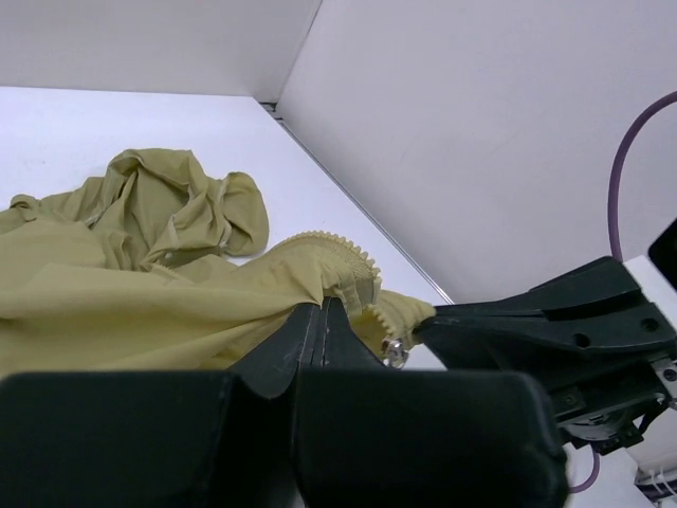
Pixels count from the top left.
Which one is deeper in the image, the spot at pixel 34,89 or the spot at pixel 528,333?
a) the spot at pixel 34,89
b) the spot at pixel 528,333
a)
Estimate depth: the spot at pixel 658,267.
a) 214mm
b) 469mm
a)
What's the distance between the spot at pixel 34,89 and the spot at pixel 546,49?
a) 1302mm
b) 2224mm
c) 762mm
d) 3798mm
c)
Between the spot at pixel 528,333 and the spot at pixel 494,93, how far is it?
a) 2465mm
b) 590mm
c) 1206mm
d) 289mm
b)
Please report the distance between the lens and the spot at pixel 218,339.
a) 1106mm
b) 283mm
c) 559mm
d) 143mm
d)
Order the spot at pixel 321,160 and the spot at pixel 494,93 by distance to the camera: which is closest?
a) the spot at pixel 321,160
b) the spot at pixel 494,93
b)
